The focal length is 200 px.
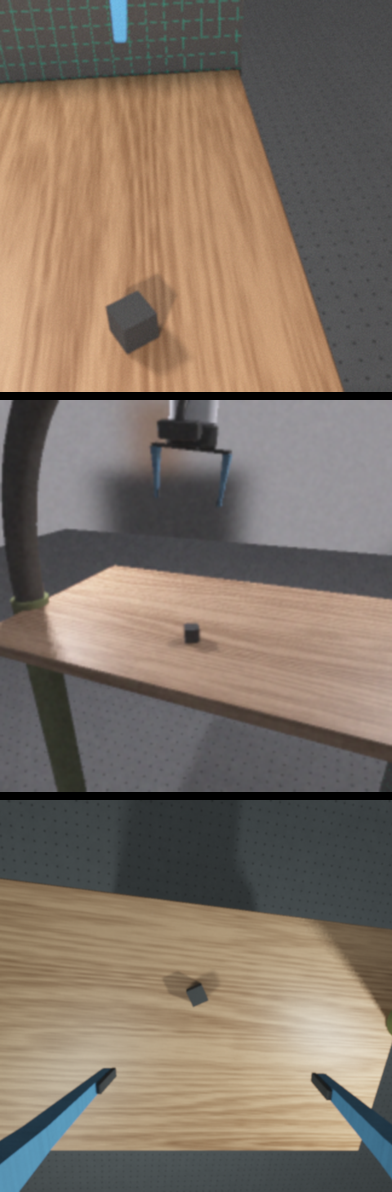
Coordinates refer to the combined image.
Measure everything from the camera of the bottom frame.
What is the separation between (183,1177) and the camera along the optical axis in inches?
64.50

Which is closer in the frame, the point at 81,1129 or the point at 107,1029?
the point at 107,1029

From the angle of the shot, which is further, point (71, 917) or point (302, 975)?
point (302, 975)

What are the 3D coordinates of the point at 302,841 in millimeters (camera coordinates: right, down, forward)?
(635, -925, 1129)

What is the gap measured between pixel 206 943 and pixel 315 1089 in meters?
0.41

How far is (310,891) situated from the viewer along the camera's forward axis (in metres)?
1.19

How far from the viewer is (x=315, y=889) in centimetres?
118.7

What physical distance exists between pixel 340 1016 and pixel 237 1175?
6.396 ft

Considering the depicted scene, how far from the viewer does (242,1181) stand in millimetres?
1670

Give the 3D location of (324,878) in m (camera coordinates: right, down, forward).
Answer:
(0.809, -0.734, 1.174)

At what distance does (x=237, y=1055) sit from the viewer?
412mm

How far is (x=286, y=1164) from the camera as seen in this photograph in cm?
164.6

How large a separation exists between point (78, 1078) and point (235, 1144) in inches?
15.15

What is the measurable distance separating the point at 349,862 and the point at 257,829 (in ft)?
2.02

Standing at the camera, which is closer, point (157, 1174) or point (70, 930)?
point (70, 930)

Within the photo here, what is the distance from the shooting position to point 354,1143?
472 mm

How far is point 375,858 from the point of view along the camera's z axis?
1.15 meters
